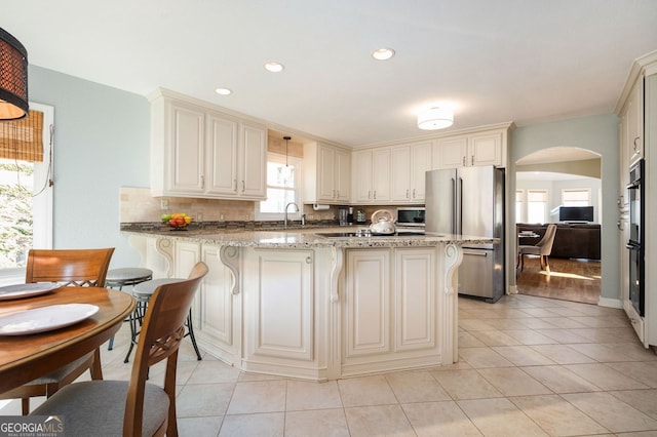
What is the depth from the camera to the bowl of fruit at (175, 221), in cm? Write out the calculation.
Edges: (162, 221), (192, 221)
Real size across the view ≈ 30.8 cm
Size in pixels = 192 - 162 = 30 px
Focal length ≈ 310 px
Distance from the camera = focal length · real size / size in pixels = 310 · 30.8 / 30 = 318.3 cm
